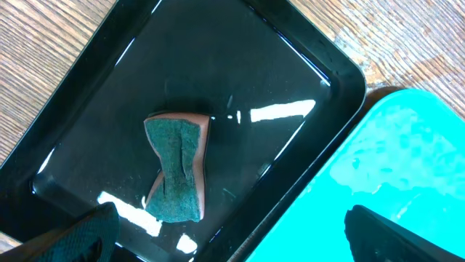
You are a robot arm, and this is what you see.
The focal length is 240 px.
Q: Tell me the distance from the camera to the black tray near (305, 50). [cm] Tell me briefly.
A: 21 centimeters, roughly.
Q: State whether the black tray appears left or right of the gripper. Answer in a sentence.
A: Pretty sure it's right.
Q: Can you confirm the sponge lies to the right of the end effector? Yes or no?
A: no
